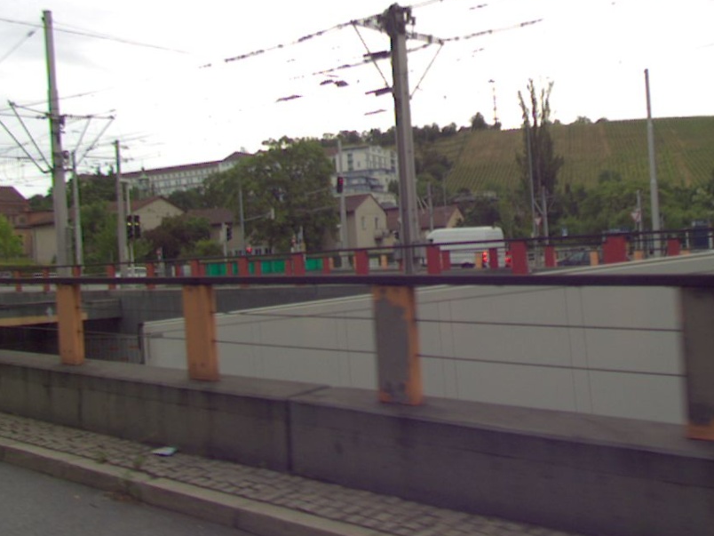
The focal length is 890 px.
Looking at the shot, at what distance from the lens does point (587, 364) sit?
605 cm

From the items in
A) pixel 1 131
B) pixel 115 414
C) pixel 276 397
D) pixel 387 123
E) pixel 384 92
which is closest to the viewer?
pixel 115 414

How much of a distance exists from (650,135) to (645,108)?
1787mm

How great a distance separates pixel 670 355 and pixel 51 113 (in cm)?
3634

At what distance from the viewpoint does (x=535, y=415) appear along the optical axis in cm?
643

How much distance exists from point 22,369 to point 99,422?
23638 mm

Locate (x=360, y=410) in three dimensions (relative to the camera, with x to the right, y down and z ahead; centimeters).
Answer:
(6, 118, 767)

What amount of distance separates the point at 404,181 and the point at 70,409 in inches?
652

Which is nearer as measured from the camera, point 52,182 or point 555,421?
point 555,421

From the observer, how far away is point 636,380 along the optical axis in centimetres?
579

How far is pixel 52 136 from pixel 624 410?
118 ft

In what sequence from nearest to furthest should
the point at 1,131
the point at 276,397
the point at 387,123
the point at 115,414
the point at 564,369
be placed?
the point at 564,369
the point at 115,414
the point at 276,397
the point at 387,123
the point at 1,131

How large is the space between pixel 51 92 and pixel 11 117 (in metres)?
2.42

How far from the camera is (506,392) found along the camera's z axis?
656cm

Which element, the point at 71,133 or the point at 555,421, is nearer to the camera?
the point at 555,421

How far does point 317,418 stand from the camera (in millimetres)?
8055

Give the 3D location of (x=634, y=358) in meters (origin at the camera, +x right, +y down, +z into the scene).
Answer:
(1.86, 0.59, 5.78)

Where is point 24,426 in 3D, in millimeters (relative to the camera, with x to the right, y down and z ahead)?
(-2993, 1392, 8402)

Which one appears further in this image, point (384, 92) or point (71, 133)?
point (71, 133)

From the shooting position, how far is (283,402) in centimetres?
838

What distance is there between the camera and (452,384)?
6969 millimetres

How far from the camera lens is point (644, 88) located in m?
55.9

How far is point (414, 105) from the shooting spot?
951 inches
